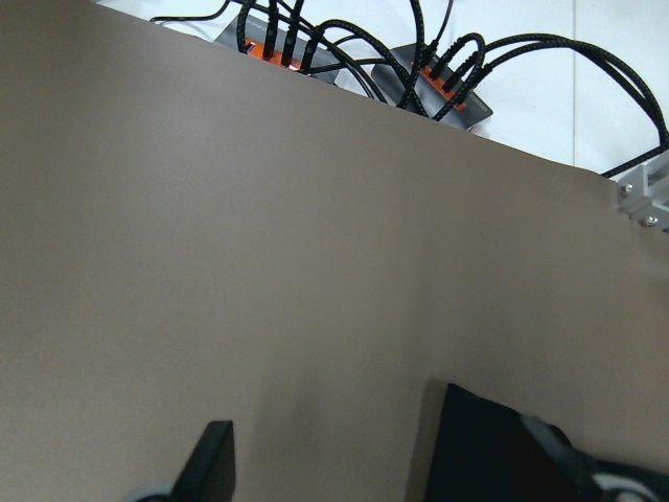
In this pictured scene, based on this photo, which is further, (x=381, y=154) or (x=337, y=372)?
(x=381, y=154)

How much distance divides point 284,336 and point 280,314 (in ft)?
0.037

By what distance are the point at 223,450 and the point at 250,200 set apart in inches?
6.19

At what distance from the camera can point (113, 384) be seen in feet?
0.686

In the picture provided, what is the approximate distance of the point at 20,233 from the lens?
0.733ft

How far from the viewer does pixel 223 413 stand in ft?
0.704

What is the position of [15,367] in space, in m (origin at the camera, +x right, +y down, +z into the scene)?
(-0.134, 0.048, 0.202)

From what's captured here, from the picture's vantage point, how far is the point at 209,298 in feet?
0.769

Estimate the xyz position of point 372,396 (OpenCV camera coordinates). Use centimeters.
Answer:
(1.8, 6.9, 23.5)

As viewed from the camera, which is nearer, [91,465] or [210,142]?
[91,465]

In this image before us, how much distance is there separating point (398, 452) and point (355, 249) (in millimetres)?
104

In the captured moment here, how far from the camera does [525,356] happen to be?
26.5 centimetres

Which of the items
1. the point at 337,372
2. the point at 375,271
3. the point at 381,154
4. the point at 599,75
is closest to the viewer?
the point at 337,372

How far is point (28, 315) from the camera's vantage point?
0.212 metres

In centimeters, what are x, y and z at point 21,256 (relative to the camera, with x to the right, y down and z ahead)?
(-14.2, 0.1, 22.0)

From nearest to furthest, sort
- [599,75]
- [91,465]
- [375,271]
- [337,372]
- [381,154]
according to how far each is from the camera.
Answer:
[91,465] < [337,372] < [375,271] < [381,154] < [599,75]

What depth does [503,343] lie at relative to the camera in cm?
26.5

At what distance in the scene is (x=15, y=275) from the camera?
0.217m

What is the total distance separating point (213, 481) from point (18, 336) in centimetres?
14.4

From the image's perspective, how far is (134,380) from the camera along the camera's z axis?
212 mm

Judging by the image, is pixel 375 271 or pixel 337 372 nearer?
pixel 337 372

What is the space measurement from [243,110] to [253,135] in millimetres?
17

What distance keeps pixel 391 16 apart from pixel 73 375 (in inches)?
14.66
